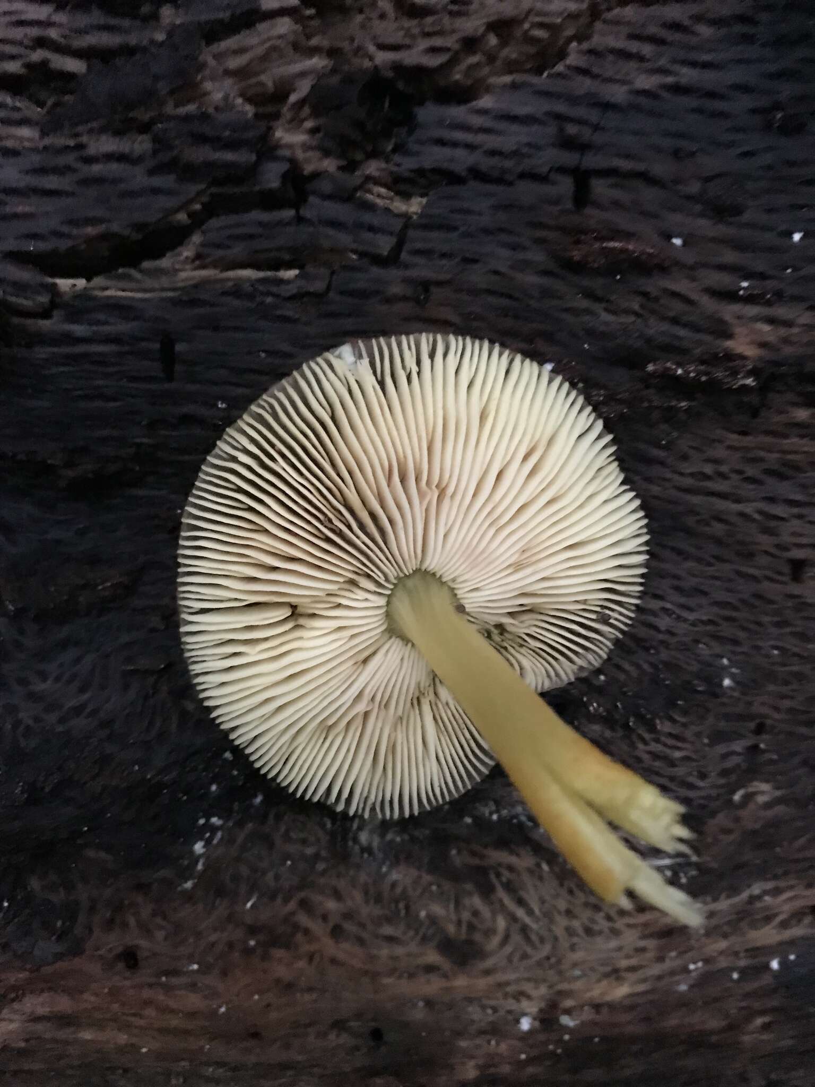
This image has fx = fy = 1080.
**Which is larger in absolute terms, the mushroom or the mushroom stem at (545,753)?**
the mushroom

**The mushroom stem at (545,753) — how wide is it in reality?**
approx. 0.007 m

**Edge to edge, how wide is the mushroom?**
approx. 0.047 m

